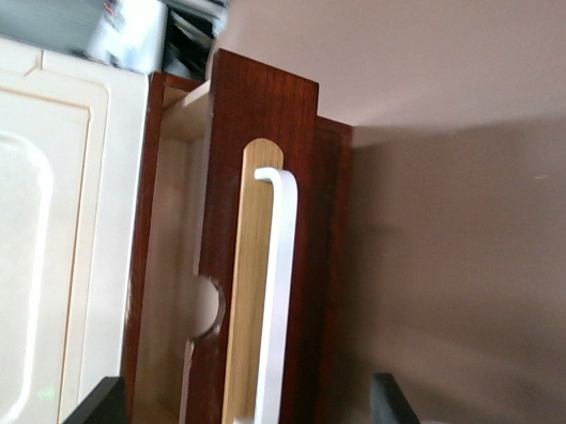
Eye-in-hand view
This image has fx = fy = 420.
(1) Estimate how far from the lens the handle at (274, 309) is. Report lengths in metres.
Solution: 0.240 m
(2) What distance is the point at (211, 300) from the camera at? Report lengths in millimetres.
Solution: 279 mm
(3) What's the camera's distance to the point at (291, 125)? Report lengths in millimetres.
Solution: 279 mm
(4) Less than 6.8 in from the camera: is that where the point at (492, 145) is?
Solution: no
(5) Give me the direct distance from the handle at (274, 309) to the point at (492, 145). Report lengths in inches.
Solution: 7.5 in
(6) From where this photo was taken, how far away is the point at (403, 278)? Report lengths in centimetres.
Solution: 34.6 cm
